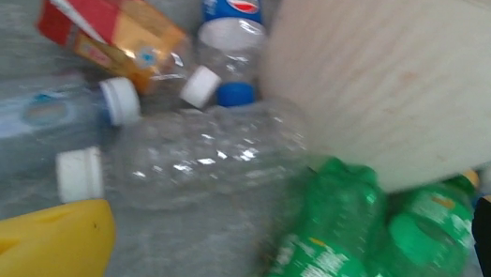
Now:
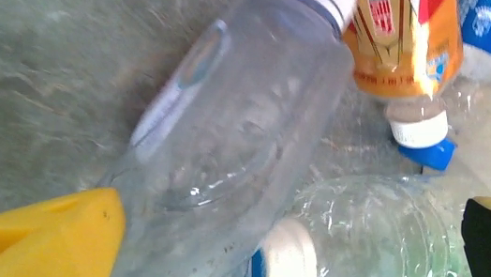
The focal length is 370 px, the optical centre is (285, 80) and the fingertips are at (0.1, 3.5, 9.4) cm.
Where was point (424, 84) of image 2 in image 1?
[151, 69]
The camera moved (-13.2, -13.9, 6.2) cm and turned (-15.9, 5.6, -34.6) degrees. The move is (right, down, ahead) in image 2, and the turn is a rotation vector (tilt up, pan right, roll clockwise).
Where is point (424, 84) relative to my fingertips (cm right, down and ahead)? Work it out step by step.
Match in image 1: (151, 69)
Lens distortion: small
With the camera's turn undone = (151, 69) rotated by (15.9, -5.6, 34.6) degrees = (164, -131)
Parallax in x = 164 − 424 = -260 px
Pixels from centre = 164 − 285 = -121 px
Depth = (focal length × move right − pixels from centre × move ahead) ÷ parallax = (370 × (-13.2) − (-121) × 6.2) ÷ (-260) = (-4884 − (-750.2)) ÷ (-260) = -4133.8 ÷ (-260) = 15.9 cm
Right of the camera = (x − centre x) × depth ÷ focal length = (424 − 285) × 15.9 ÷ 370 = 6.0 cm
Down from the camera = (y − centre y) × depth ÷ focal length = (84 − 80) × 15.9 ÷ 370 = 0.2 cm
From the fingertips = (right, down, depth) − fingertips = (6.0, 0.2, 15.9) − (0.1, 3.5, 9.4) = (5.9, -3.3, 6.5) cm
Is that point where the fingertips would close? no
